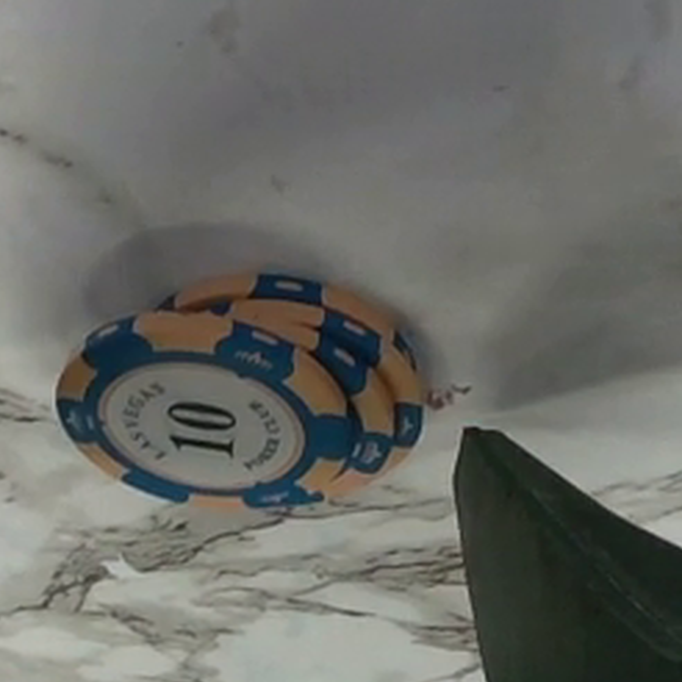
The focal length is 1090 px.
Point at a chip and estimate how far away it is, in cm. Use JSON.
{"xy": [195, 406], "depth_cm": 14.2}
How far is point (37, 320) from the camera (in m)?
0.16
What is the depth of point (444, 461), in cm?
16.7
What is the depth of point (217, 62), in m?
0.12
